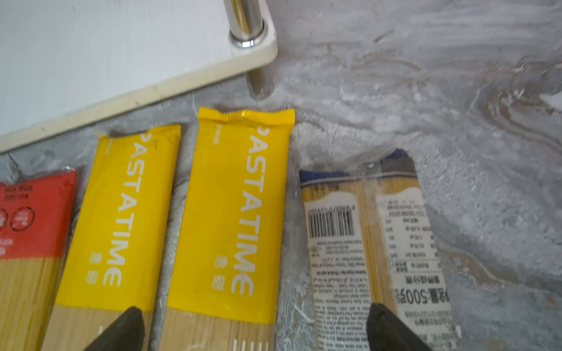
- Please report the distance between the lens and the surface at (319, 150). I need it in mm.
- I'd estimate 231 mm.
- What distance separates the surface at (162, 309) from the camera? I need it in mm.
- Estimated at 195 mm.
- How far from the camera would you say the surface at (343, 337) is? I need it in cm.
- The depth is 16.3 cm.
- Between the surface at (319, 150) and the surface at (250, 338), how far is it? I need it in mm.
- About 151 mm, straight-line.
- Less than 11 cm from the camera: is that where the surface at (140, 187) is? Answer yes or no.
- No
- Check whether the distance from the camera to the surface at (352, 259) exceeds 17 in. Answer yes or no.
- No
